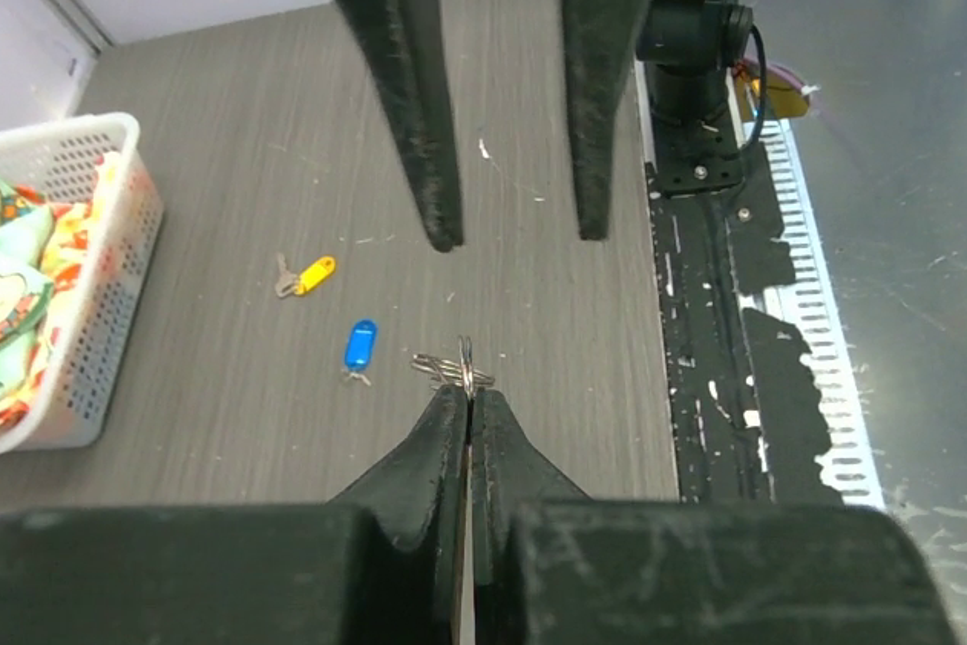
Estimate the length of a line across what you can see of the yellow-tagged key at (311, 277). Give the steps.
Real span ~ 4.9 cm
Edge pixels: (293, 293), (333, 259)
Span in pixels = sqrt((333 - 293)**2 + (293 - 259)**2) = 52 px
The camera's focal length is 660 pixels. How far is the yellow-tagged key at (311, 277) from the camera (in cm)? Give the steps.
Distance = focal length * real span / span in pixels = 660 * 4.9 / 52 = 62.2 cm
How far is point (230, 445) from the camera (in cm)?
56.5
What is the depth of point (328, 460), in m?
0.538
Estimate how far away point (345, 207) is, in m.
0.663
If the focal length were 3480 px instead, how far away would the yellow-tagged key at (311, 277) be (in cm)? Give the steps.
Distance = focal length * real span / span in pixels = 3480 * 4.9 / 52 = 327.9 cm
